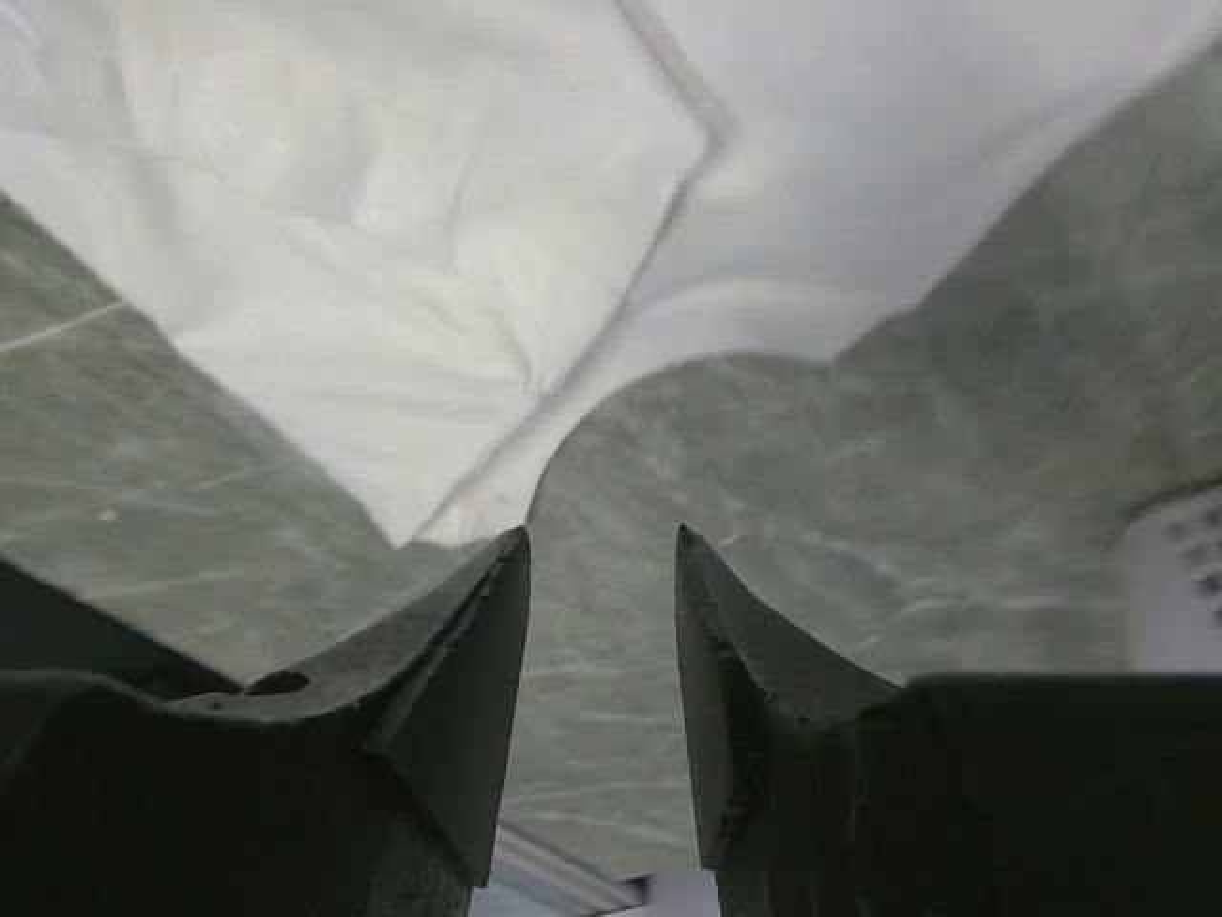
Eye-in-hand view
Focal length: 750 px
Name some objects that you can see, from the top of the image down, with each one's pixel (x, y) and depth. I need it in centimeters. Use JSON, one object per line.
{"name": "white cloth", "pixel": [419, 239], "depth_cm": 22.1}
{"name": "white plastic basket", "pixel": [1171, 556], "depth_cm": 23.8}

